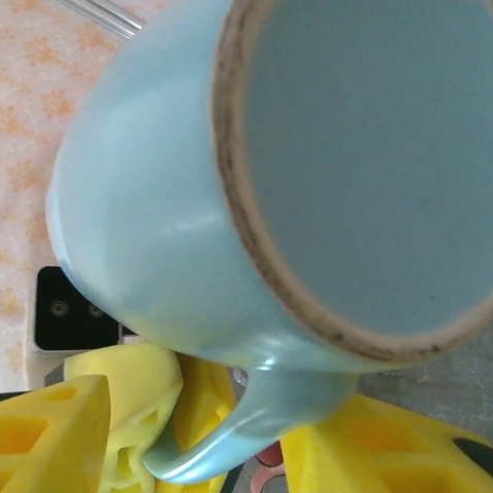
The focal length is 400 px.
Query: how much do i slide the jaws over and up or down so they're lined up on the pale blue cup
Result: 10 mm right and 57 mm up
